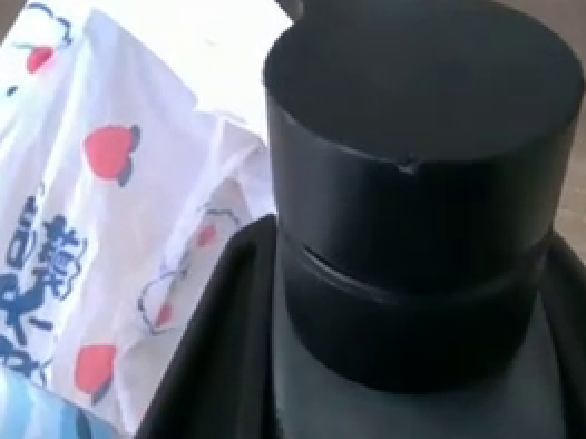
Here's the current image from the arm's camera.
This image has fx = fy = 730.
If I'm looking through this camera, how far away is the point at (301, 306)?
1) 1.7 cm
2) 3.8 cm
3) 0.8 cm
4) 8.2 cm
4
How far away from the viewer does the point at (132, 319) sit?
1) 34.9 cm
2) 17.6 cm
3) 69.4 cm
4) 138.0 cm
1
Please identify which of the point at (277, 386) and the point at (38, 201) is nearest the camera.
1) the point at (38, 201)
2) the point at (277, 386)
2
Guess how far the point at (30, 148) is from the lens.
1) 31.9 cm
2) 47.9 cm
1
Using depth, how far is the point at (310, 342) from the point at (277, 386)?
0.7 cm.
